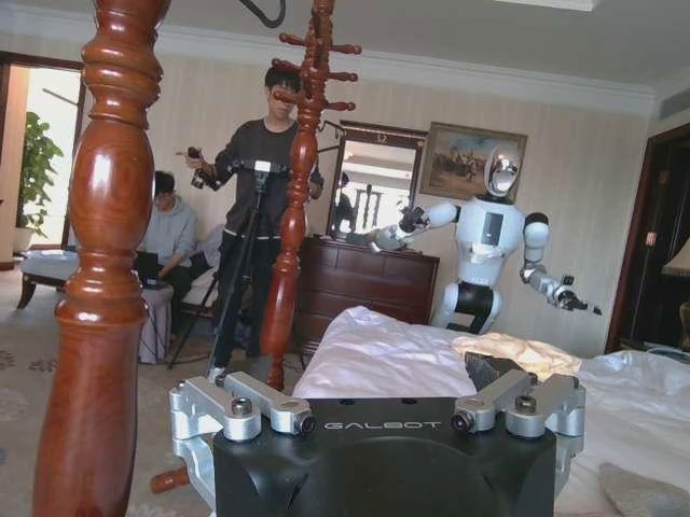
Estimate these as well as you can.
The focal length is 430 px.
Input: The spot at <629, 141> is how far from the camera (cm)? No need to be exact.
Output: 350 cm
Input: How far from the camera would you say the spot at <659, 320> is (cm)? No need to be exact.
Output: 333 cm
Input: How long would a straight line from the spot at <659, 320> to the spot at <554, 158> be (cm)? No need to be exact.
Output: 153 cm
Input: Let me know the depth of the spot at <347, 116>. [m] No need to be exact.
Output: 3.68 m
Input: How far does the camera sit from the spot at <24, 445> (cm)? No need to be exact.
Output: 155 cm
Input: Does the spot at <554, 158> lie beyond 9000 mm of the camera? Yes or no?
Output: no
